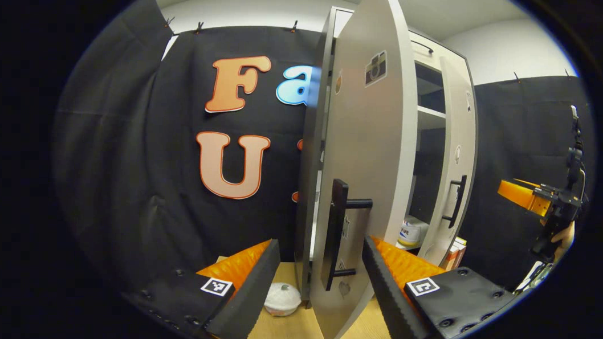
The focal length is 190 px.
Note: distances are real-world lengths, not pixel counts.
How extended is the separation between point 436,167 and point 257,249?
720 millimetres

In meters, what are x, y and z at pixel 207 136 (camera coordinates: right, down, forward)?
(-0.394, -0.146, 0.673)

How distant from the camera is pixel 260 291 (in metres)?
0.090

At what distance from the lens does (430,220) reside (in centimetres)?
57.3

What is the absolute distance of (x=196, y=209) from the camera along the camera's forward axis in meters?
0.722

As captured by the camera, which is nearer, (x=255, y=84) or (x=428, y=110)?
(x=428, y=110)

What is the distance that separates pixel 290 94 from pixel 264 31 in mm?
440

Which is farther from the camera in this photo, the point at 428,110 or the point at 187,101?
the point at 187,101

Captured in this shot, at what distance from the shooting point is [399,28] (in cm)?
10.0

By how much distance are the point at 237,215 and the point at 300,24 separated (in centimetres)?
115.5

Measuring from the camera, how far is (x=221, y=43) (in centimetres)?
61.0

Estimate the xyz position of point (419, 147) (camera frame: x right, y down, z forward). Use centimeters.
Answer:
(52.4, -10.6, 68.3)

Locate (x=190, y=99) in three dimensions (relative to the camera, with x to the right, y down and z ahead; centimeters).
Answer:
(-49.9, -33.2, 63.8)

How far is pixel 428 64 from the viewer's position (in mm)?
337

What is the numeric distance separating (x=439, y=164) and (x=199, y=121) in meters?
0.997

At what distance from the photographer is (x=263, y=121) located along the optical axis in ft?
2.274

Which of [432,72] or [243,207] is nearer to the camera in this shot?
[432,72]

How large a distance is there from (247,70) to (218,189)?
1.917ft

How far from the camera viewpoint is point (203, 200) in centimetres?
72.1

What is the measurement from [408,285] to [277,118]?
0.718 m

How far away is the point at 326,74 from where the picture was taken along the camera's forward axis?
336 mm
